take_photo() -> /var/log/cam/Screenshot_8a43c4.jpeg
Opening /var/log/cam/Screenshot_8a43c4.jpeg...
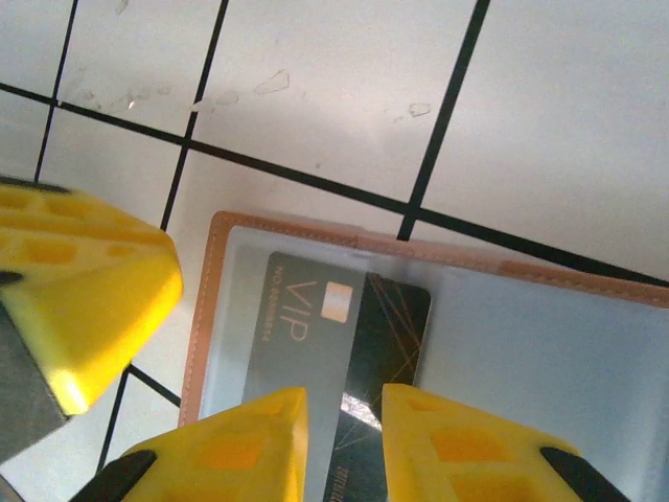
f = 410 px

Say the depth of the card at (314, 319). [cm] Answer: Estimated at 12.9 cm.
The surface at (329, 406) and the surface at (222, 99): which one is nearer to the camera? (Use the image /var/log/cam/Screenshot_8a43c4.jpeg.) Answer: Pretty sure it's the surface at (329, 406).
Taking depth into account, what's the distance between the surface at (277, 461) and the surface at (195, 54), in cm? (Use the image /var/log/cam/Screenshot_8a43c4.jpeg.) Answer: Estimated: 16.1 cm.
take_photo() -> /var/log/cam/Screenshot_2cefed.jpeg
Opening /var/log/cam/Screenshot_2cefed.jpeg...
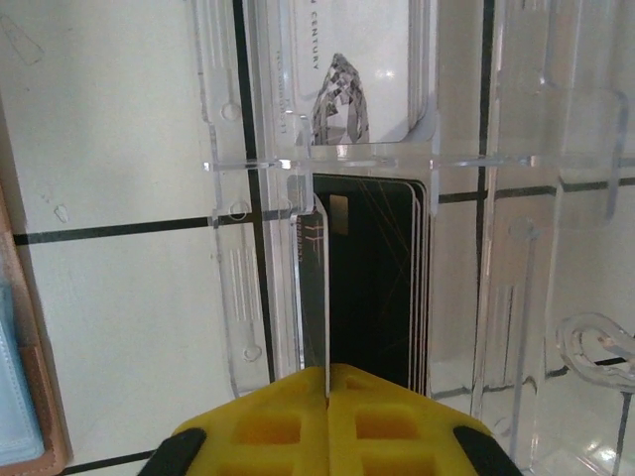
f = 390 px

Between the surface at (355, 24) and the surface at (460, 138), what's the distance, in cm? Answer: About 9.1 cm.
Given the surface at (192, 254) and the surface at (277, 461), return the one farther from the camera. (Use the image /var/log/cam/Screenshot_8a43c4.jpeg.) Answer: My answer is the surface at (192, 254).
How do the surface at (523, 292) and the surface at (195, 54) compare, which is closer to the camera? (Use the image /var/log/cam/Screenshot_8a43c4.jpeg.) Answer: The surface at (523, 292), it seems.
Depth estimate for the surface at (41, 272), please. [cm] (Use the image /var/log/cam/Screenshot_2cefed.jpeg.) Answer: 14.4 cm.
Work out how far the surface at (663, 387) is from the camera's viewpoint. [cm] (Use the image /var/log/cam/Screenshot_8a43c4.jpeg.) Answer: Close to 9.1 cm.
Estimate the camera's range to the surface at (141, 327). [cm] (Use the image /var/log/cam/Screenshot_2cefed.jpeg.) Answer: Approximately 15.6 cm.
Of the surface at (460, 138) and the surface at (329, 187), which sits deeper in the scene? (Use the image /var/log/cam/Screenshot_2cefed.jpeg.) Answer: The surface at (460, 138) is farther.
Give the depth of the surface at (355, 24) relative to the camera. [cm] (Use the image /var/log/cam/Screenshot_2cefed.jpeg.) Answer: It's about 9.1 cm away.
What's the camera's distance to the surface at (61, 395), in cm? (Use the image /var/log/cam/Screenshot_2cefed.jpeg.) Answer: It's 15.5 cm away.
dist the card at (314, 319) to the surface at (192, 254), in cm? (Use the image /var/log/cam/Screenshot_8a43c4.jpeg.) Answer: It comes to 6.4 cm.
